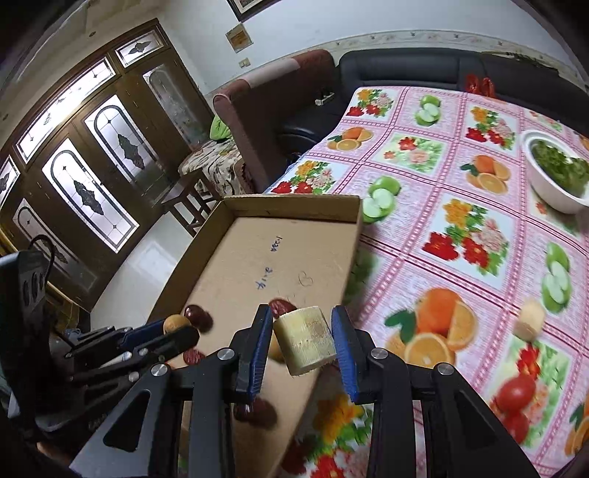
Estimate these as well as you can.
Prompt: Does the spot at pixel x=308, y=99 sit beyond the 20 in mark from the camera?
Response: yep

Prompt: Measure how far the spot at pixel x=196, y=123 and the spot at pixel x=308, y=99 are from each other. [inches]
Response: 83.8

Prompt: What's nearer the camera in this picture, the spot at pixel x=303, y=132 or the spot at pixel x=194, y=177?
Response: spot at pixel x=303, y=132

Prompt: I'm trying to figure out if the spot at pixel x=285, y=67 or the spot at pixel x=148, y=344 is closer to the camera. Which?
Response: spot at pixel x=148, y=344

Prompt: Of the spot at pixel x=196, y=123 and the spot at pixel x=293, y=232, which is a longer way from the camera?
Response: spot at pixel x=196, y=123

